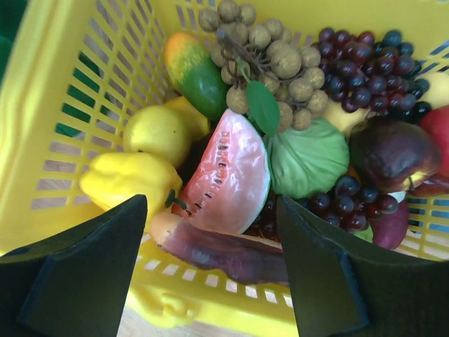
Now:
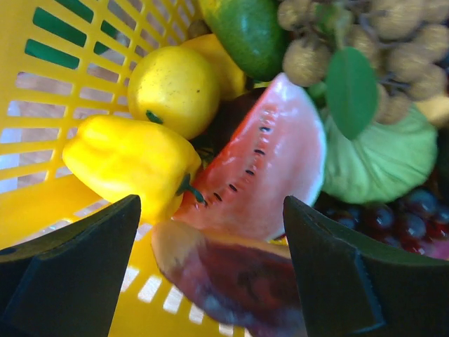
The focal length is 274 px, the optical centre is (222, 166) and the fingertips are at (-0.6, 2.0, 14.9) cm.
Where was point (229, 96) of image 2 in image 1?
[199, 137]
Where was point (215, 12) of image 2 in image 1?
[180, 80]
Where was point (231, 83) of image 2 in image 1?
[200, 128]
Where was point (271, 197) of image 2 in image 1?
[236, 197]
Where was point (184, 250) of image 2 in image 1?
[175, 227]
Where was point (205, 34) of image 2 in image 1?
[176, 97]
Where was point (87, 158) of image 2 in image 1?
[97, 181]
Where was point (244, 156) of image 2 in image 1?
[212, 170]
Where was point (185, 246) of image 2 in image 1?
[176, 224]
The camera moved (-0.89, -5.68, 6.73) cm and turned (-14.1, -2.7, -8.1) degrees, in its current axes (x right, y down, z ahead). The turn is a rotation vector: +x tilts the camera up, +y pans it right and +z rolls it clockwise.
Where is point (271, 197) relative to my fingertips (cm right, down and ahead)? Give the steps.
In image 1: (236, 197)
Lens distortion: small
With the camera's turn undone = (236, 197) rotated by (14.1, 2.7, 8.1) degrees = (249, 132)
Shift in y = 132 - 197 = -65 px
Pixels from centre = 132 - 166 = -34 px
Depth = (focal length * move down - pixels from centre * move ahead) / shift = (274 * (-5.68) - (-34) * 6.73) / (-65) = (-1556.32 - (-228.82)) / (-65) = -1327.5 / (-65) = 20.4 cm
Right of the camera = (x - centre x) * depth / focal length = (271 - 222) * 20.4 / 274 = 3.6 cm
Down from the camera = (y - centre y) * depth / focal length = (197 - 166) * 20.4 / 274 = 2.3 cm
From the fingertips = (right, down, depth) - fingertips = (3.6, 2.3, 20.4) - (-0.6, 2.0, 14.9) = (4.2, 0.3, 5.5) cm
Between the fingers? no
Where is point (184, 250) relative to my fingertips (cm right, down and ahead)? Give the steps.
In image 1: (175, 227)
Lens distortion: small
With the camera's turn undone = (175, 227) rotated by (14.1, 2.7, 8.1) degrees = (186, 153)
Shift in y = 153 - 250 = -97 px
Pixels from centre = 153 - 166 = -13 px
Depth = (focal length * move down - pixels from centre * move ahead) / shift = (274 * (-5.68) - (-13) * 6.73) / (-97) = (-1556.32 - (-87.49)) / (-97) = -1468.83 / (-97) = 15.1 cm
Right of the camera = (x - centre x) * depth / focal length = (184 - 222) * 15.1 / 274 = -2.1 cm
Down from the camera = (y - centre y) * depth / focal length = (250 - 166) * 15.1 / 274 = 4.6 cm
From the fingertips = (right, down, depth) - fingertips = (-2.1, 4.6, 15.1) - (-0.6, 2.0, 14.9) = (-1.5, 2.6, 0.2) cm
Between the fingers? no
